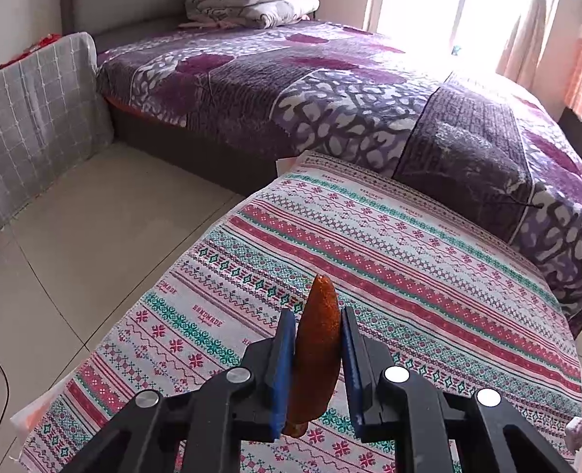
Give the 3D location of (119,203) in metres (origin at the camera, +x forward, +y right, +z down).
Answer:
(0.843, -0.550, -0.108)

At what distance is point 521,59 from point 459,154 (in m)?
2.03

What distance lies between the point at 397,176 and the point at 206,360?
449mm

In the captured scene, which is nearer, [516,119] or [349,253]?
[349,253]

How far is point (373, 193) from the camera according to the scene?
19.03 inches

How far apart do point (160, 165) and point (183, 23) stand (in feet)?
3.58

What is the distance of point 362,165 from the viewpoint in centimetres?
55.8

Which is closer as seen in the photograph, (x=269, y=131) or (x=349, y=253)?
(x=349, y=253)

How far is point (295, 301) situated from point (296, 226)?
0.384ft

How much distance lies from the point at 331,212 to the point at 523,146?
0.53 m

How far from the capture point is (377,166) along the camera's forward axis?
0.54 m

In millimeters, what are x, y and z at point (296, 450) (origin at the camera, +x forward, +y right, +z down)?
(228, 1, 198)

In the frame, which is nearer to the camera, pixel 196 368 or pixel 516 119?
pixel 196 368

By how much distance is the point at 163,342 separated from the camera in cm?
29.3

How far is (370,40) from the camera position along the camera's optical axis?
1.25 metres

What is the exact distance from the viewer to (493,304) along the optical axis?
33.4 centimetres

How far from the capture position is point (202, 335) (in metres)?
0.30

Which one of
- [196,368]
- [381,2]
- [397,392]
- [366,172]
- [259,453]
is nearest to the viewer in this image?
[397,392]

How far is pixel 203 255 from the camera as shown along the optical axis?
378 mm

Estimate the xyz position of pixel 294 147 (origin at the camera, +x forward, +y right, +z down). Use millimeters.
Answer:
(616, 6, -189)

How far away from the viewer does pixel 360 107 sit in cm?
55.2

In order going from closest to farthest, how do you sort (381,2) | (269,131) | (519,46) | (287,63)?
(269,131)
(287,63)
(519,46)
(381,2)

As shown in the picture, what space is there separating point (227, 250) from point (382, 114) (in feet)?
1.30
